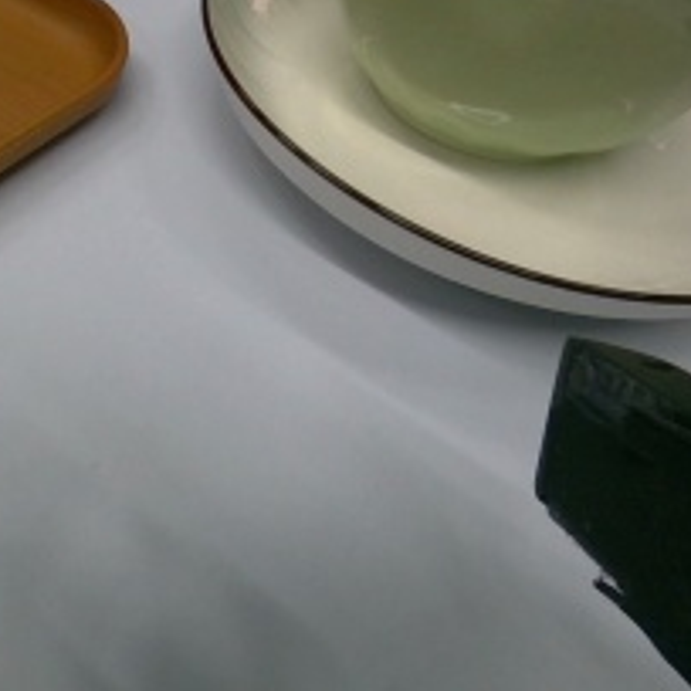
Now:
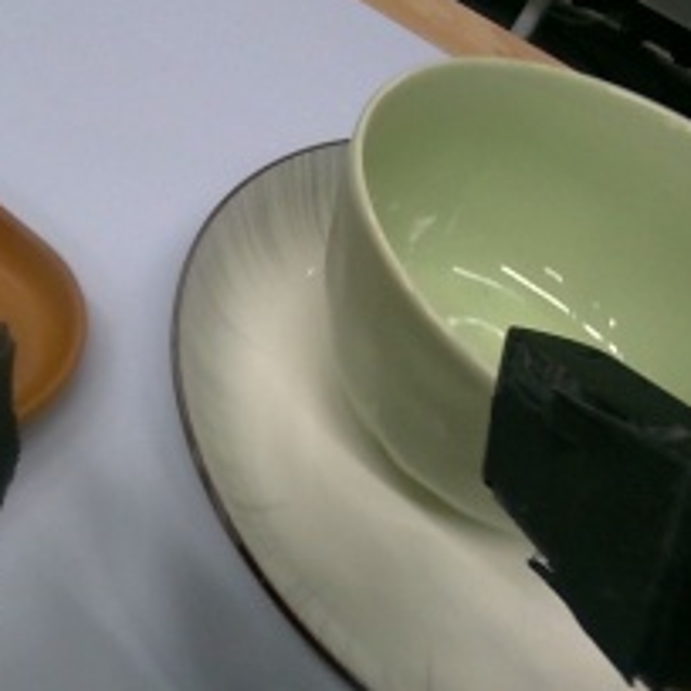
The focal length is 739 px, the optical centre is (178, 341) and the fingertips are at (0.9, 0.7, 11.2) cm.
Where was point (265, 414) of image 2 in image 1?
[298, 111]
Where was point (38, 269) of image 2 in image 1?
[80, 10]
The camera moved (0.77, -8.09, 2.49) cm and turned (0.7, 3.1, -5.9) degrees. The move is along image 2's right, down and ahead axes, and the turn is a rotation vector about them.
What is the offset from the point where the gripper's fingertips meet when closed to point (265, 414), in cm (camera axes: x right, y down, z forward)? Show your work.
In image 1: (298, 111)
Lens distortion: small
Corrected for the turn = (298, 111) rotated by (-0.7, -3.1, 5.9) degrees = (279, 134)
Parallax in y = 134 - 414 = -280 px
Pixels from centre = 134 - 341 = -207 px
Depth = (focal length * move down - pixels from centre * move ahead) / parallax = (739 * (-8.09) - (-207) * 2.49) / (-280) = (-5978.51 - (-515.43)) / (-280) = -5463.08 / (-280) = 19.5 cm
Right of the camera = (x - centre x) * depth / focal length = (265 - 178) * 19.5 / 739 = 2.3 cm
Down from the camera = (y - centre y) * depth / focal length = (414 - 341) * 19.5 / 739 = 1.9 cm
Offset = (right, down, depth) - fingertips = (2.3, 1.9, 19.5) - (0.9, 0.7, 11.2) = (1.4, 1.2, 8.3) cm
If I closed now, would that point be between the fingertips? no
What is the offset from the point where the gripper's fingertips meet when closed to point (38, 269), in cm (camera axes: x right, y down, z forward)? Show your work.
In image 1: (80, 10)
Lens distortion: small
Corrected for the turn = (80, 10) rotated by (-0.7, -3.1, 5.9) degrees = (74, 8)
Parallax in y = 8 - 269 = -261 px
Pixels from centre = 8 - 341 = -333 px
Depth = (focal length * move down - pixels from centre * move ahead) / parallax = (739 * (-8.09) - (-333) * 2.49) / (-261) = (-5978.51 - (-829.17)) / (-261) = -5149.34 / (-261) = 19.7 cm
Right of the camera = (x - centre x) * depth / focal length = (38 - 178) * 19.7 / 739 = -3.7 cm
Down from the camera = (y - centre y) * depth / focal length = (269 - 341) * 19.7 / 739 = -1.9 cm
Offset = (right, down, depth) - fingertips = (-3.7, -1.9, 19.7) - (0.9, 0.7, 11.2) = (-4.6, -2.6, 8.5) cm
If I closed now, would that point be between the fingertips? no
